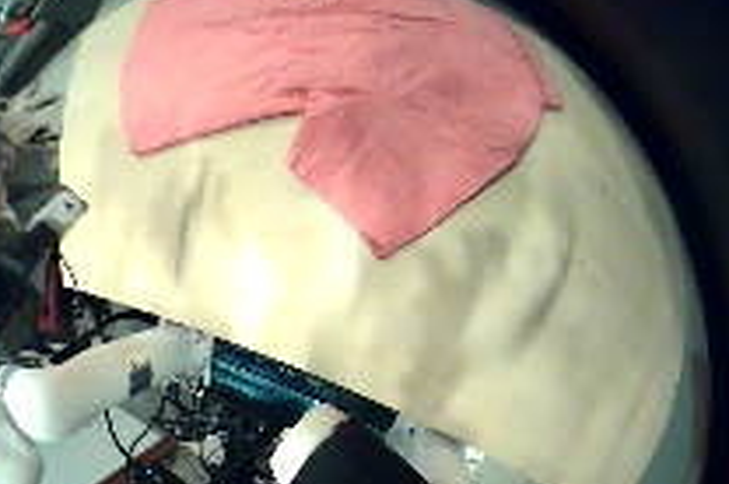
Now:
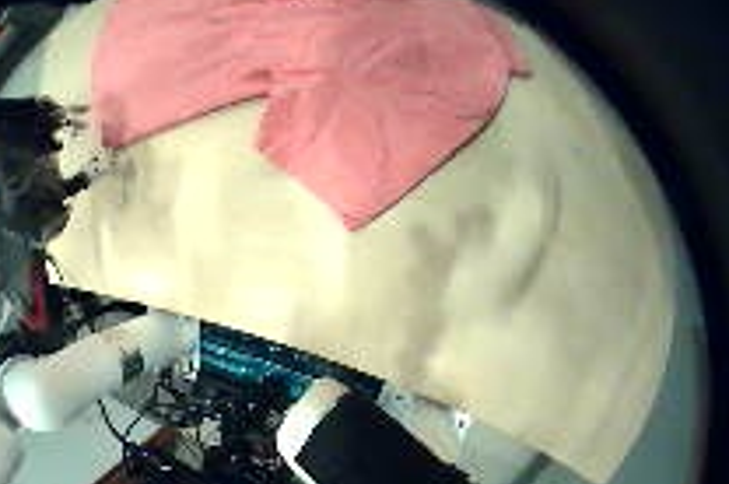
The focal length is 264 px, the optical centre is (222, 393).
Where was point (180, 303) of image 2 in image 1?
[195, 318]
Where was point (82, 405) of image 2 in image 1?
[88, 415]
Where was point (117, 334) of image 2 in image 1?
[128, 345]
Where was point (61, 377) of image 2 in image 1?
[67, 383]
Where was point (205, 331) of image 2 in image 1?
[218, 348]
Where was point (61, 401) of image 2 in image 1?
[66, 410]
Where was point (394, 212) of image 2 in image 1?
[421, 241]
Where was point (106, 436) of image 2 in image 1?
[109, 446]
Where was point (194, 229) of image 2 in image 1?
[216, 244]
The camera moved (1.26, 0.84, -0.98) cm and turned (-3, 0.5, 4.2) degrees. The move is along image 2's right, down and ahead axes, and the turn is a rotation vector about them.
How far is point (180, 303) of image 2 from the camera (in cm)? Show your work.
In image 1: (195, 318)
Lens distortion: small
With the camera's turn undone = (195, 318) rotated by (3, -0.5, -4.2) degrees = (186, 305)
Shift in x = 186 − 180 = 6 px, too small to triangulate
Depth by eye ≈ 41.8 cm
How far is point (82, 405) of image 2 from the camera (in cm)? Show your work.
In image 1: (88, 415)
Lens distortion: too large to triangulate
Depth by eye ≈ 33.9 cm
